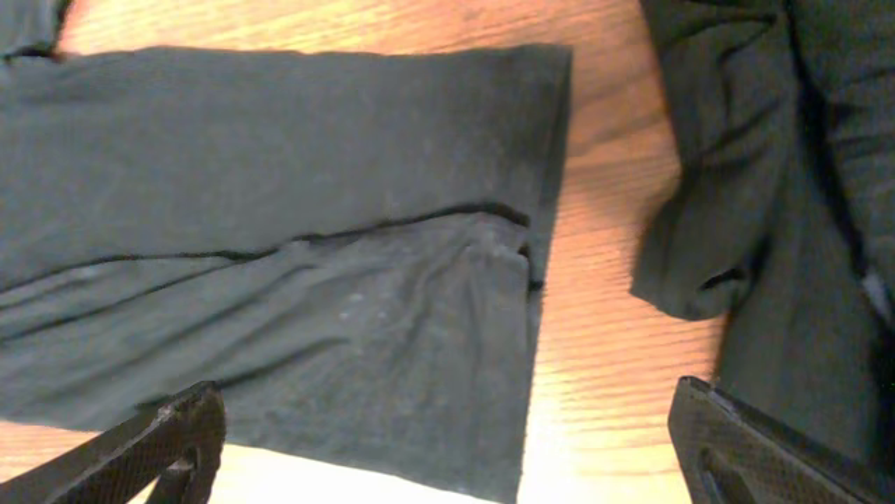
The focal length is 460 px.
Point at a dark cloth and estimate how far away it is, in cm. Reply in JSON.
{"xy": [277, 210], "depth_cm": 28.1}
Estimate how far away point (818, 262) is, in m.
0.216
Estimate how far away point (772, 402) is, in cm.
21.7
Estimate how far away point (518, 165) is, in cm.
25.5
